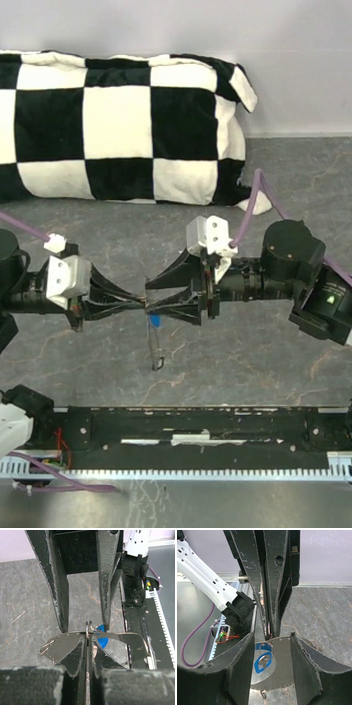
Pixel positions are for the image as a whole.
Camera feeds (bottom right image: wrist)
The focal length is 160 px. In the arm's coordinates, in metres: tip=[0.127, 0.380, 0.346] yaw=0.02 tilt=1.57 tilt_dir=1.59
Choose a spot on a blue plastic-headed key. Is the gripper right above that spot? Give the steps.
Blue plastic-headed key: at (263, 662)
Spot straight below the gripper: (272, 640)
Gap right in the image ≈ -0.009 m
Gap up in the image ≈ -0.014 m
Image right, in the arm's axes = (cos(yaw), sin(yaw)) = (cos(0.02), sin(0.02)) = (1.000, 0.020)
Image up, in the arm's axes = (-sin(yaw), cos(yaw)) = (-0.020, 1.000)
Move = gap right × image right + gap up × image up = -0.009 × (1.000, 0.020) + (-0.014) × (-0.020, 1.000) = (-0.009, -0.014) m
New position = tip + move = (0.127, 0.380) + (-0.009, -0.014) = (0.118, 0.366) m
Distance to move = √((-0.009)² + (-0.014)²) = 0.017 m
Lined up (within 0.02 m)? 0.017 < 0.02, so yes
